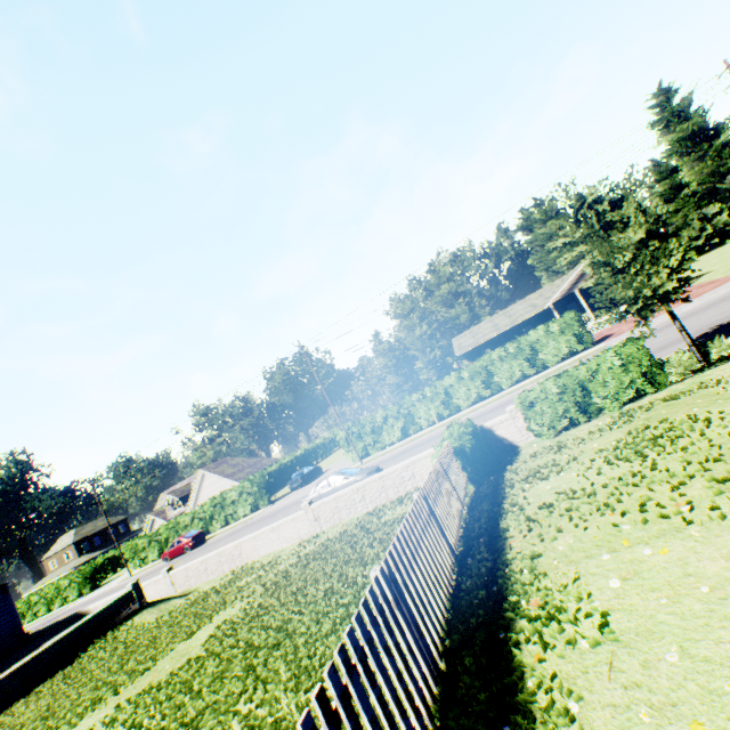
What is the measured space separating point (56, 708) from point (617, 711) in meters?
12.5

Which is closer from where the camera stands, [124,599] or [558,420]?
[558,420]

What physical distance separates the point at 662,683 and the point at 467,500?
654 cm

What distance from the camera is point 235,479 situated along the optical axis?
50094mm

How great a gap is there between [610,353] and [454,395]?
18113 millimetres

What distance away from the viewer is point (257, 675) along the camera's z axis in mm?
5652

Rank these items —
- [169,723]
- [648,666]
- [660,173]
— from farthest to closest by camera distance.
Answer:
[660,173], [169,723], [648,666]

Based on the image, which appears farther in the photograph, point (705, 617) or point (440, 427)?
point (440, 427)

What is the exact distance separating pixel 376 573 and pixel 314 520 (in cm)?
1404

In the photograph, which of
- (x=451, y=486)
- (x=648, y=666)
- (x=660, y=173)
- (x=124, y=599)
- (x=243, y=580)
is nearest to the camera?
(x=648, y=666)

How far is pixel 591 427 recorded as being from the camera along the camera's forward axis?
11445 millimetres

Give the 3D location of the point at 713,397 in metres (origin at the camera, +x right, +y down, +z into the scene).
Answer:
(7.13, 0.66, 7.46)

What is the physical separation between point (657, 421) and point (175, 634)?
13837 mm

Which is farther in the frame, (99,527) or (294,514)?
(99,527)

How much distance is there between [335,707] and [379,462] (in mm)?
25461

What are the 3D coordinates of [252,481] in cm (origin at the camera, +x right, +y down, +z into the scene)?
(-1153, 1200, 3747)

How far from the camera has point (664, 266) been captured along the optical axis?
10297 millimetres

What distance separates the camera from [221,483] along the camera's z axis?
168 ft

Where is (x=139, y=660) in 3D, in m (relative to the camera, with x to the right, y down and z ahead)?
(-5.91, 7.76, 9.57)

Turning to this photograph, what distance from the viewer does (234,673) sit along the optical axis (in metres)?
6.23

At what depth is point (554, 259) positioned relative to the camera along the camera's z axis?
251ft

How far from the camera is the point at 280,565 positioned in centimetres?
1426

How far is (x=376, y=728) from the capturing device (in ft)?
8.57
